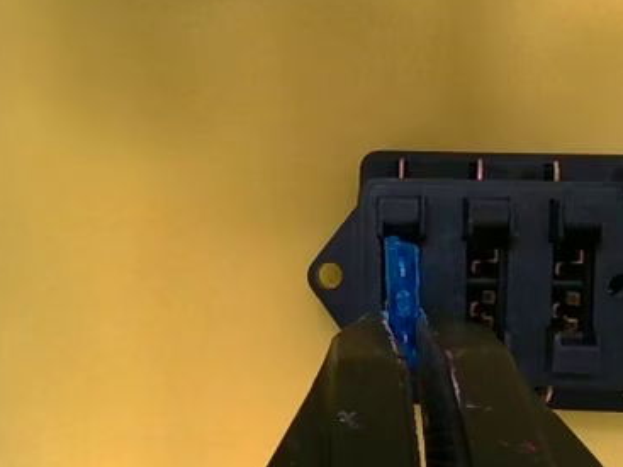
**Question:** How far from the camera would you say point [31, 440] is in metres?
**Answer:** around 0.147 m

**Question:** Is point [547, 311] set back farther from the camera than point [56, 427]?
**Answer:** no

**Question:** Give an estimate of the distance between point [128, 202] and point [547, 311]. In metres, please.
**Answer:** around 0.088 m

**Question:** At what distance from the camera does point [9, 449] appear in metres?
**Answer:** around 0.147 m

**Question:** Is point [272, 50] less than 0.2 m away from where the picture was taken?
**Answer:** yes

